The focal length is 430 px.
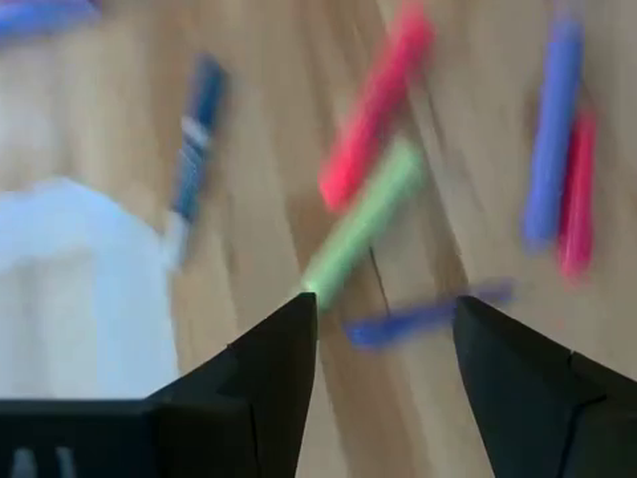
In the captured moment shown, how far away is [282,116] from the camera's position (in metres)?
0.27

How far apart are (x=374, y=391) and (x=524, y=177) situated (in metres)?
0.14

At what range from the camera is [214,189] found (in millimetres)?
274

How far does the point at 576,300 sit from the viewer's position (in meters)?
0.20

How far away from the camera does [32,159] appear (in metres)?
0.32

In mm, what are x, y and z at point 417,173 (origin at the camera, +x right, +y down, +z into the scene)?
(53, -35, 224)

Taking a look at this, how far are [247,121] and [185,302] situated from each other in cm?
11.8

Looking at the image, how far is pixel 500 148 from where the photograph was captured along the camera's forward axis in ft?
0.74

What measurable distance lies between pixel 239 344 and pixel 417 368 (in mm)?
162

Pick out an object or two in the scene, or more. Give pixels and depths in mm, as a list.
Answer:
- short purple marker (425, 316): 220 mm
- green marker (358, 226): 226 mm

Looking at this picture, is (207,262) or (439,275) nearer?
(439,275)

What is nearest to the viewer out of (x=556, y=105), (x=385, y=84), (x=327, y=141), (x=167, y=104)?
(x=556, y=105)

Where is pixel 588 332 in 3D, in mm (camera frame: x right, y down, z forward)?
(130, 45, 196)

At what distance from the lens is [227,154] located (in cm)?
27.6

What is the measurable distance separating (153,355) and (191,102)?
0.16 m

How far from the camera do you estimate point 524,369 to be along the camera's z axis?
0.228 ft

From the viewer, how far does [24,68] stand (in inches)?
13.54

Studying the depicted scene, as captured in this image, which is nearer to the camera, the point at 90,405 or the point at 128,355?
the point at 90,405
